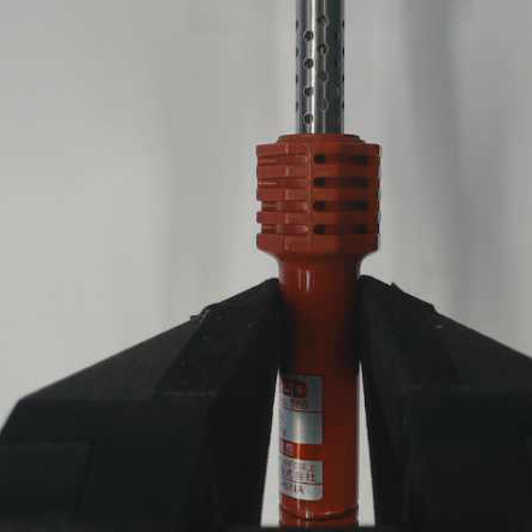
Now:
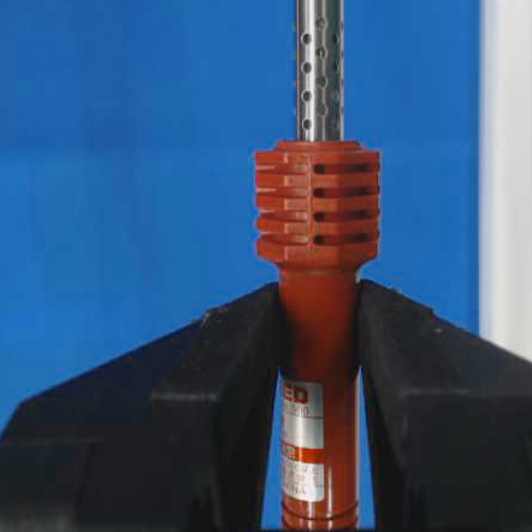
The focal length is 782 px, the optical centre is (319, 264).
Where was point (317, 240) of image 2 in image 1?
moved
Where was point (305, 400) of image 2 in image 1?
moved
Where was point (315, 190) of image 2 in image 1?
moved
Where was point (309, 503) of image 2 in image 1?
moved
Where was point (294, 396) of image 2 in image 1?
moved
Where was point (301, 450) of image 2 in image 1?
moved
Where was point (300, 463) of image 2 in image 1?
moved
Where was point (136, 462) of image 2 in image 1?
on the gripper
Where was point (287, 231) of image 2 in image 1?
moved
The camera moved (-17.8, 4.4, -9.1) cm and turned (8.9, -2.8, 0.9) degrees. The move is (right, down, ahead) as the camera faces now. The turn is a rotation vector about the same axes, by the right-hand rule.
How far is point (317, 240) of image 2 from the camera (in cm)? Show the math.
Same point in image 1: it moved, so can't triangulate
Depth ≈ 14.8 cm
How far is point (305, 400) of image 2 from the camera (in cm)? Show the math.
Same point in image 1: it moved, so can't triangulate
Depth ≈ 15.3 cm
